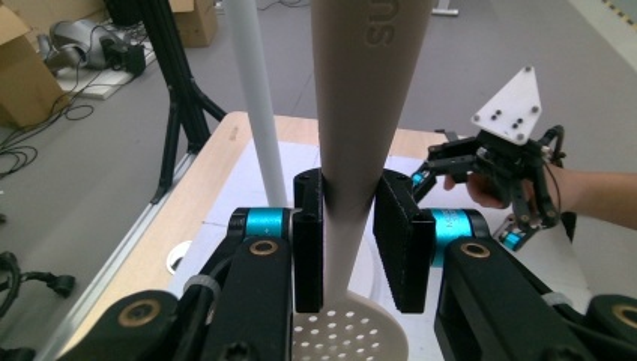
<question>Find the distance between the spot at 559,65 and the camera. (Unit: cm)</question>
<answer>207.3 cm</answer>
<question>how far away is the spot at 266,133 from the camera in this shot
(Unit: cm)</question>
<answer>26.0 cm</answer>
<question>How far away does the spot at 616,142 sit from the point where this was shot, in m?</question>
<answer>1.545 m</answer>
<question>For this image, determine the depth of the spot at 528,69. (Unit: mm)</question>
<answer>324 mm</answer>
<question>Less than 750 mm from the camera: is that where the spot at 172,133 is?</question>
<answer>no</answer>
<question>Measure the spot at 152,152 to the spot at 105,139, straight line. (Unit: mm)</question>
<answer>289 mm</answer>
